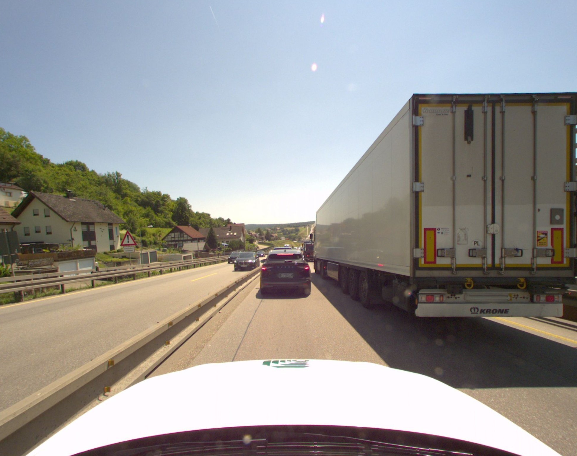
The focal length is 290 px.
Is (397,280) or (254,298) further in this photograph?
(254,298)

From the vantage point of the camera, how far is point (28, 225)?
4639cm

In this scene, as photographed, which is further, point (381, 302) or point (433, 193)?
point (381, 302)

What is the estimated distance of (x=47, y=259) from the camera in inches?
1336

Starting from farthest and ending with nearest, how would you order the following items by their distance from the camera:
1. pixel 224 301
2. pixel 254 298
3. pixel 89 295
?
1. pixel 89 295
2. pixel 254 298
3. pixel 224 301

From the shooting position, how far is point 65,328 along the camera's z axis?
5988 millimetres

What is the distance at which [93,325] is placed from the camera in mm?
6112

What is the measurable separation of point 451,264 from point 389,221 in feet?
5.24

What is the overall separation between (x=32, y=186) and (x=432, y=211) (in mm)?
102120

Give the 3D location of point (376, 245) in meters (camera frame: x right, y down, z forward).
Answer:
(1.96, 0.40, 6.41)

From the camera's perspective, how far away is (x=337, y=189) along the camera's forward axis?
11.0 m

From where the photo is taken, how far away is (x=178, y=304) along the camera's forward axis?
8559 mm

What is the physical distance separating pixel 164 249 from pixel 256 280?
2586 inches

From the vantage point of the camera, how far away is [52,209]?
1787 inches

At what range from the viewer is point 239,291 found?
419 inches

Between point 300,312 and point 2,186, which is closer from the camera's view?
point 300,312

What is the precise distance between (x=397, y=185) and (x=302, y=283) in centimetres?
502

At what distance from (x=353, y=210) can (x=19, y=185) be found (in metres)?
101

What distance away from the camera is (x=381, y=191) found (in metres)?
6.07

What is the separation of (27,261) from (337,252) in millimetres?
36758

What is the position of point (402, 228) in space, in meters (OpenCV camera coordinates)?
(1.99, 0.02, 5.01)

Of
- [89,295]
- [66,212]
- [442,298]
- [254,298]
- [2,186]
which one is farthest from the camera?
[2,186]

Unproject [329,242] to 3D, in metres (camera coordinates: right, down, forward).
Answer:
(1.87, 0.65, 13.03)
